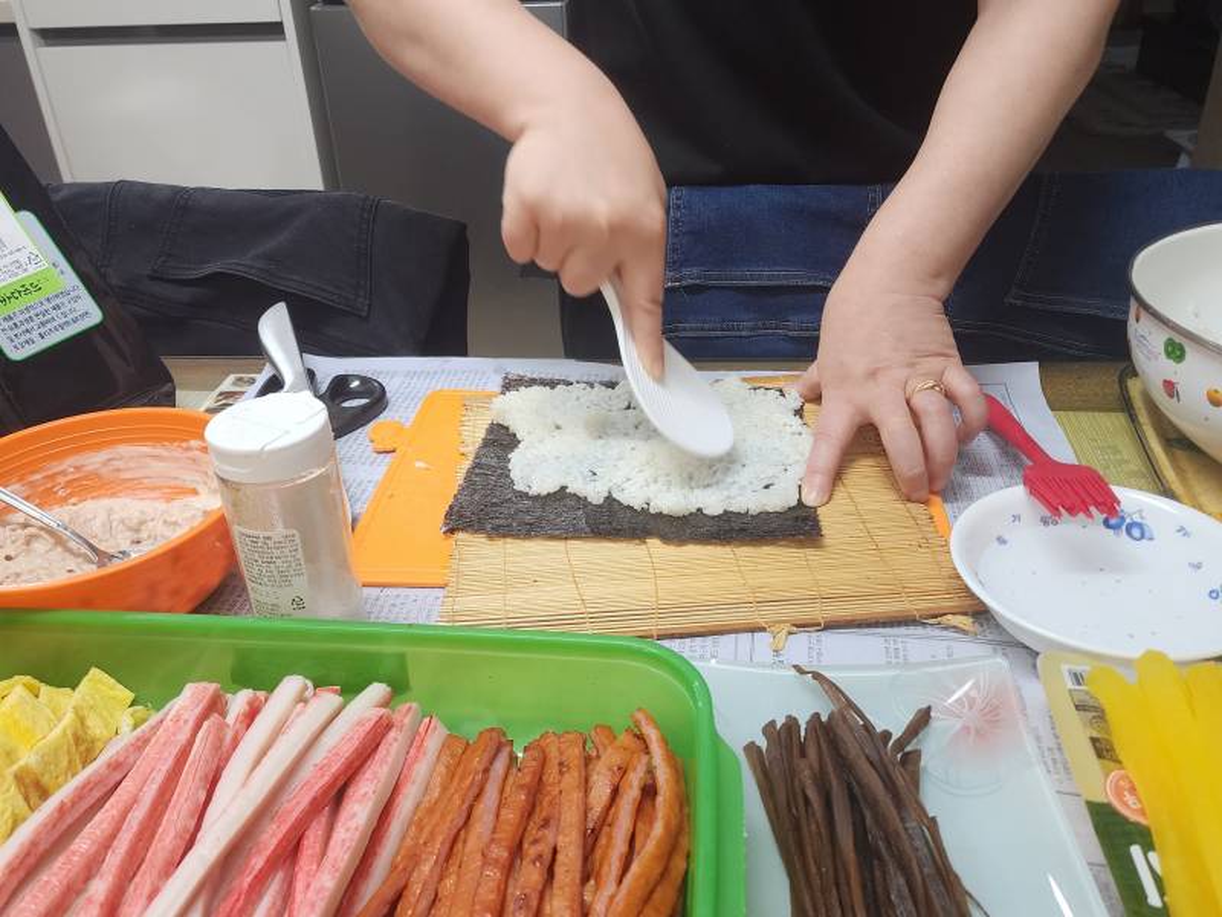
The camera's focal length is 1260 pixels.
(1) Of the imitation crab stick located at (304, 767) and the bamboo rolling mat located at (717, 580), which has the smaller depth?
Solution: the imitation crab stick
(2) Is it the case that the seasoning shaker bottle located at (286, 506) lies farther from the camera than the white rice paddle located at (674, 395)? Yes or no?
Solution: no
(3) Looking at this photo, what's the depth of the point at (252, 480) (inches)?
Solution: 20.9in
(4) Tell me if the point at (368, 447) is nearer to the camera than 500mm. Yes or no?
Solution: no
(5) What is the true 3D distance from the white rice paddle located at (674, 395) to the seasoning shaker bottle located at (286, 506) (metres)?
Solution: 0.253m
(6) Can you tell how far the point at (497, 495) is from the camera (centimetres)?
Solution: 71.4cm
